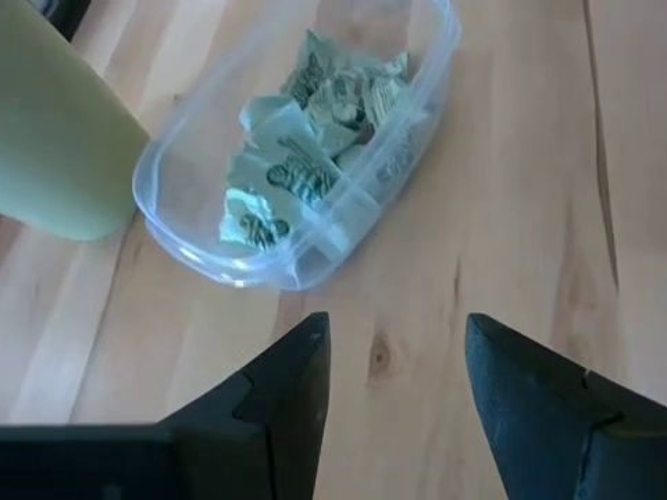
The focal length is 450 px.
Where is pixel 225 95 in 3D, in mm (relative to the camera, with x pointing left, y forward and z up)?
(51, 219, 74)

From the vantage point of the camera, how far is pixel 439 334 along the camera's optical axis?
165 mm

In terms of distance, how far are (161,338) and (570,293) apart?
6.82 inches

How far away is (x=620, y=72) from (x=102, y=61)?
0.329 meters

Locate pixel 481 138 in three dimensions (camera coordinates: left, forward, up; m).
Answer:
(-0.065, 0.195, 0.049)

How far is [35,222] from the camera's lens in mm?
232

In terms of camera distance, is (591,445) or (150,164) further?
(150,164)

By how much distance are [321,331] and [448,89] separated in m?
0.147

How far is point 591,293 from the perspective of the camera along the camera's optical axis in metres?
0.152

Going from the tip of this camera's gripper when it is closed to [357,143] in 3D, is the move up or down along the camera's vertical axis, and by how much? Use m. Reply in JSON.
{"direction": "up", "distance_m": 0.067}

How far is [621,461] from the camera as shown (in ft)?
0.166

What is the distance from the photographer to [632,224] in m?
0.157

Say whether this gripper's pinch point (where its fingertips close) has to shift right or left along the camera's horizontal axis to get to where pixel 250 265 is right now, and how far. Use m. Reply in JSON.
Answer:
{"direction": "left", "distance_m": 0.043}

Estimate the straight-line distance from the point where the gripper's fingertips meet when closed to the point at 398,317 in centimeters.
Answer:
6.6

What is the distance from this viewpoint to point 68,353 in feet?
0.737

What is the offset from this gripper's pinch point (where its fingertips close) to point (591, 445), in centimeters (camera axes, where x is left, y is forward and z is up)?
(-1.7, -5.2, -0.5)

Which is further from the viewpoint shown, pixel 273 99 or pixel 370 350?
pixel 273 99

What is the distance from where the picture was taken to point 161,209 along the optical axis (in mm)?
193

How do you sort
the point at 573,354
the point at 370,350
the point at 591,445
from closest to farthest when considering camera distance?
the point at 591,445, the point at 573,354, the point at 370,350

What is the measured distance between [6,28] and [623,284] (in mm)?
245

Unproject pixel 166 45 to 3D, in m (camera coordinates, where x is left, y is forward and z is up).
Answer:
(0.113, 0.312, 0.139)

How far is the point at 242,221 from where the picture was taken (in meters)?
0.208

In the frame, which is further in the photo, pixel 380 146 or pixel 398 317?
pixel 398 317

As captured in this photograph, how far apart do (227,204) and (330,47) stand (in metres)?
0.093

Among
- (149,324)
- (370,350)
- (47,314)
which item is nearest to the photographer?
(370,350)

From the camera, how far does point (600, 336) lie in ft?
0.478

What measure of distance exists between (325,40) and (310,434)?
19.7cm
